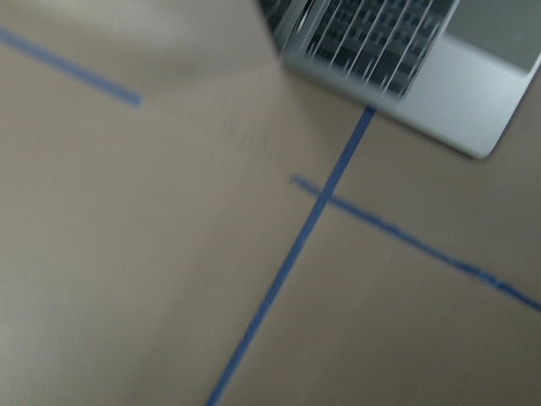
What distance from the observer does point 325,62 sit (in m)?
0.37

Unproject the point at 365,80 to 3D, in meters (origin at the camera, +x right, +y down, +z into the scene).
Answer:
(0.088, -0.115, 0.364)

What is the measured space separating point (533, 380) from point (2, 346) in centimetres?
53.1

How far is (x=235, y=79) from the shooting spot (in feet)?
1.24

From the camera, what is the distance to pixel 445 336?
0.37 metres

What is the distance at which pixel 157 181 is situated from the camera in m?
0.39

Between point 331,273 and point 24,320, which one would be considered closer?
point 331,273

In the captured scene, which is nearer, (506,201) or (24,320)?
(506,201)

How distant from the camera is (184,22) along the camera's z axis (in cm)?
38.1

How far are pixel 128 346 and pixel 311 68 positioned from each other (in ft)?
1.08

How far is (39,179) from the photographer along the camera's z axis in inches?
15.73

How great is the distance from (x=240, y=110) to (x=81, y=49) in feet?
0.56

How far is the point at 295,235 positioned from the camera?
38.0 cm

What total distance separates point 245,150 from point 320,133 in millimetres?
74

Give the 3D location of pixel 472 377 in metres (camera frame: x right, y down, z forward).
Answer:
(0.191, 0.163, 0.371)

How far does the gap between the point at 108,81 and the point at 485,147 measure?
1.197 feet

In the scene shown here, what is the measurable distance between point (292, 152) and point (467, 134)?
0.527 feet

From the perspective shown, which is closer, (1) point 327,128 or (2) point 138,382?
(1) point 327,128

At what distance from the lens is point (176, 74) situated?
0.38 m

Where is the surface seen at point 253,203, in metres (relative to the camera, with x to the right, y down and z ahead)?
(-0.017, -0.002, 0.382)

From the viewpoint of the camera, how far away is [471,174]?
364mm
